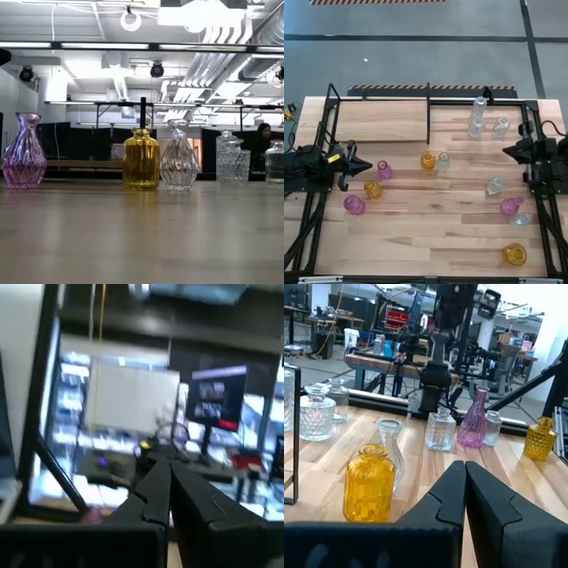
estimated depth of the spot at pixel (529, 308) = 4.01 m.
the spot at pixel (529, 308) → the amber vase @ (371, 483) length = 4.54 m.
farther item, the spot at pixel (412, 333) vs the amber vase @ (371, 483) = The spot at pixel (412, 333).
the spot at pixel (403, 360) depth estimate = 1.75 m.
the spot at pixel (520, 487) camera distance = 0.48 m.
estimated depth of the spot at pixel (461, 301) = 0.51 m.
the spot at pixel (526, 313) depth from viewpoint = 4.03 m.
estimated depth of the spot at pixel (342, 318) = 4.39 m.
